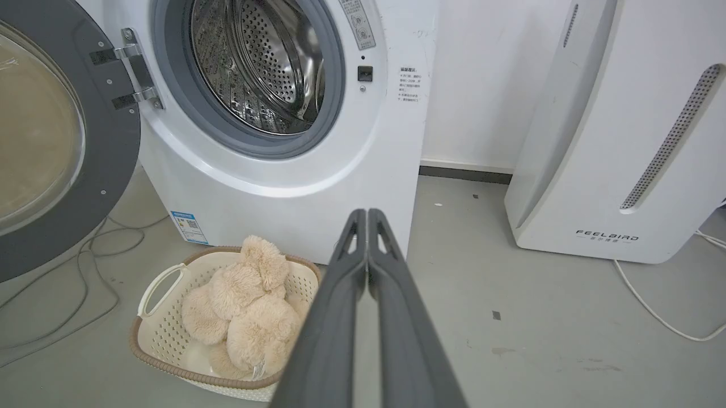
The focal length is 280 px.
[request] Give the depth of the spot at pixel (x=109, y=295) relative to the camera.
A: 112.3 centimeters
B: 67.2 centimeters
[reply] B
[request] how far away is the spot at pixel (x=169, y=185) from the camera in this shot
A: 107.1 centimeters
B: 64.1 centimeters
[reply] B
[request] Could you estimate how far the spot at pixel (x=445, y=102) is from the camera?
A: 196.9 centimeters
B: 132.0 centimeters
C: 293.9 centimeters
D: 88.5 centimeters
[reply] D
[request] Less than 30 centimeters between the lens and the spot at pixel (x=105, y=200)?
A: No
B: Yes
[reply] A
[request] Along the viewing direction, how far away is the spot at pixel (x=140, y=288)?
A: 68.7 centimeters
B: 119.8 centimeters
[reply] A
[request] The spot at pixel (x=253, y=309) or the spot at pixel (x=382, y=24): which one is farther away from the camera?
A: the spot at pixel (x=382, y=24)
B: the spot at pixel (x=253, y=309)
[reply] B
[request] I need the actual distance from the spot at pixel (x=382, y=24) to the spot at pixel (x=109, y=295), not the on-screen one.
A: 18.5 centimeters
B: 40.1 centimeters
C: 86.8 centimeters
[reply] C
